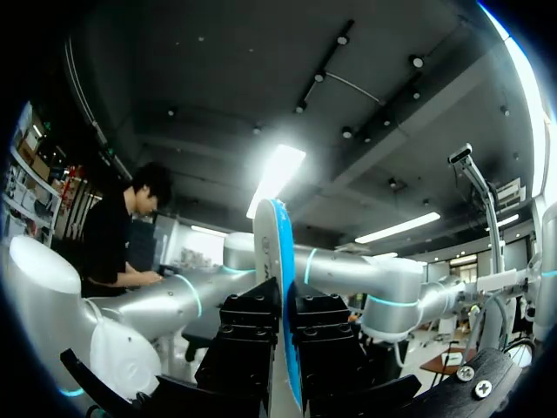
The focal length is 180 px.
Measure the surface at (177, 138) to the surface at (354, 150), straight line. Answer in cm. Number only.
233.1
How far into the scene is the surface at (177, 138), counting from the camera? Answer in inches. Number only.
81.5
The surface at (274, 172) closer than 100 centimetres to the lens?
no
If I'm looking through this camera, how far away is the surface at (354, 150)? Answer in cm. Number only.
200.5
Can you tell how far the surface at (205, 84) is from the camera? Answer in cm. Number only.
153.2
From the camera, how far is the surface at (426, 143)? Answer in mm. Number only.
1629
